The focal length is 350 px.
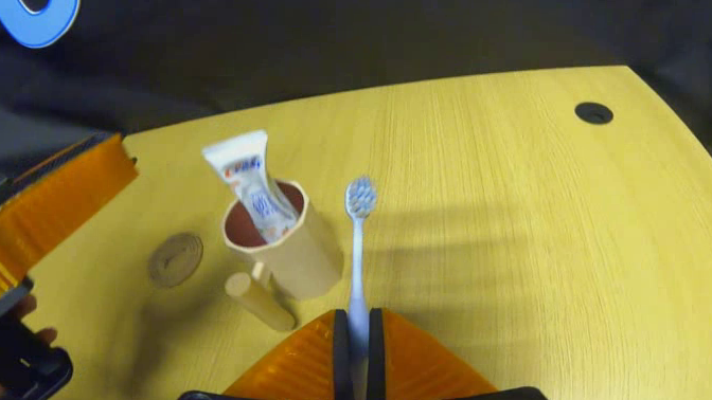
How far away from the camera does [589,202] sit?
29.6 centimetres

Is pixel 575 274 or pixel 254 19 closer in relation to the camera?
pixel 575 274

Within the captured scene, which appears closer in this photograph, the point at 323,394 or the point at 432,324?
the point at 323,394

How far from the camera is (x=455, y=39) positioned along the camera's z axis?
0.45 metres

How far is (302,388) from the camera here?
0.285 ft

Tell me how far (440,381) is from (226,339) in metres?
0.28

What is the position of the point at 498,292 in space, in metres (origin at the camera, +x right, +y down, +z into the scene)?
(0.122, 0.094, 0.270)

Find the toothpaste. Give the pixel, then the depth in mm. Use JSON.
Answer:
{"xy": [251, 191], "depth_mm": 251}

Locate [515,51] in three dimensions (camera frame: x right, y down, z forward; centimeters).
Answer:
(25.6, -26.0, 45.1)

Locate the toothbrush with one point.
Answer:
(358, 252)

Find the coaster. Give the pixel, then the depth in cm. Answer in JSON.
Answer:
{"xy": [174, 259], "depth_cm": 39.8}

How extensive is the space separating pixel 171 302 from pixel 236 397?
345mm

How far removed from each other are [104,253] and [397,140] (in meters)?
0.51

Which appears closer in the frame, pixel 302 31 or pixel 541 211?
pixel 541 211

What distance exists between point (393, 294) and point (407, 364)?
0.664 ft

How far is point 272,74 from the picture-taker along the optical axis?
1.769 ft

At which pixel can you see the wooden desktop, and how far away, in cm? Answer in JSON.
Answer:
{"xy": [576, 268], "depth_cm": 25.8}

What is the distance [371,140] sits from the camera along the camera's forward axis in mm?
462

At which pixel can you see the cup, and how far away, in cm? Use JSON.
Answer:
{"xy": [299, 259], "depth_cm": 27.1}

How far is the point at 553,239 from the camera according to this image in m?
0.29

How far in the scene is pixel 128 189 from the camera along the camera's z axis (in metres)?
0.56

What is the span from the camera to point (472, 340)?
0.814 feet
